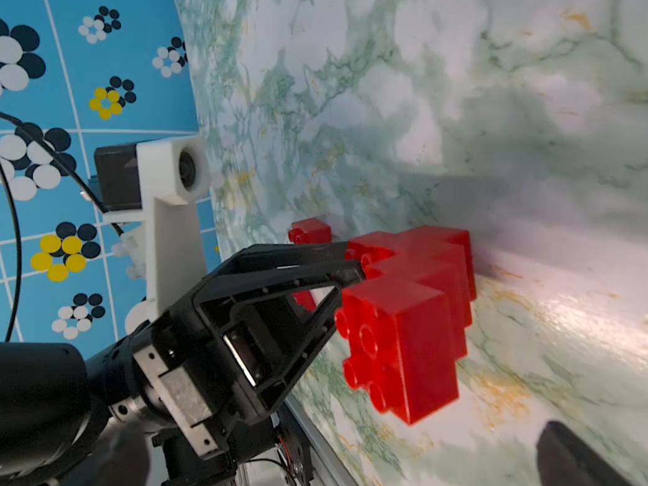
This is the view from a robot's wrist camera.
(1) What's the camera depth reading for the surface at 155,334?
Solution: I'd estimate 7.9 inches.
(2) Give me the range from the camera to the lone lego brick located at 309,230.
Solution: The lone lego brick located at 309,230 sits about 11.7 inches away.
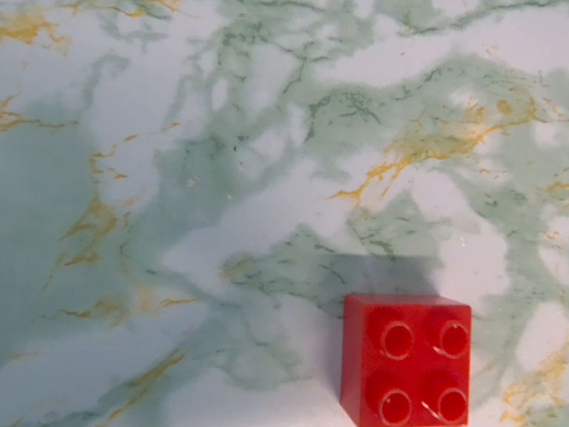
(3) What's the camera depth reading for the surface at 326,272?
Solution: I'd estimate 5.8 inches.
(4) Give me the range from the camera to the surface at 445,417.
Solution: The surface at 445,417 sits about 5.1 inches away.
